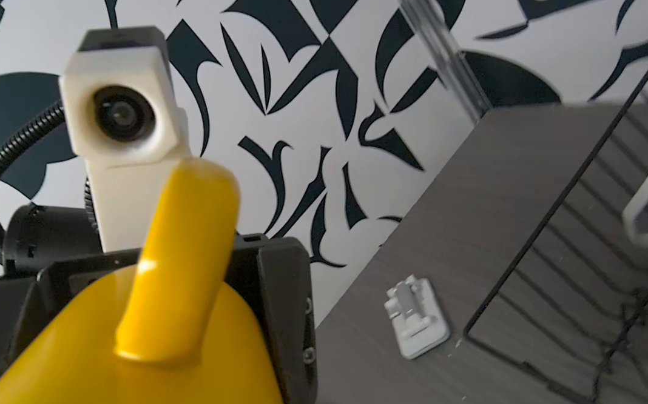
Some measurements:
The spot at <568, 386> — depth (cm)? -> 39.9
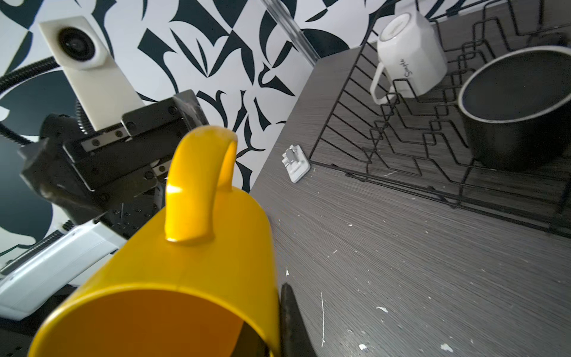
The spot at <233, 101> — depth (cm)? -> 69.0
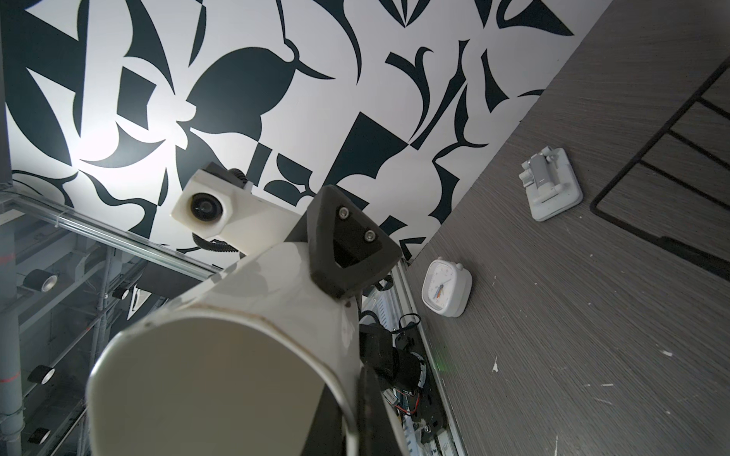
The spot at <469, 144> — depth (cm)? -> 64.1
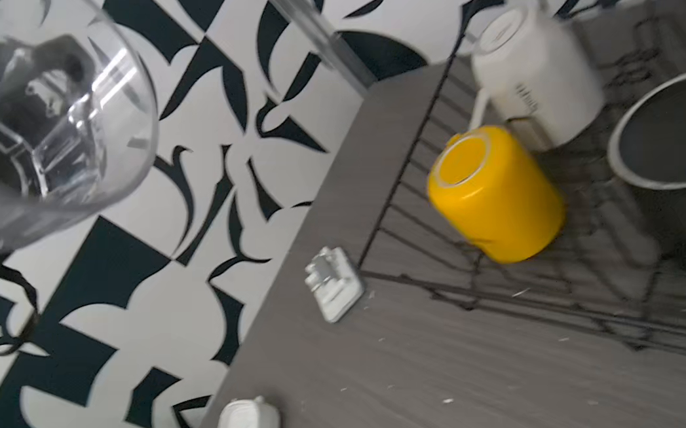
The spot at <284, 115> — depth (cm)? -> 84.6
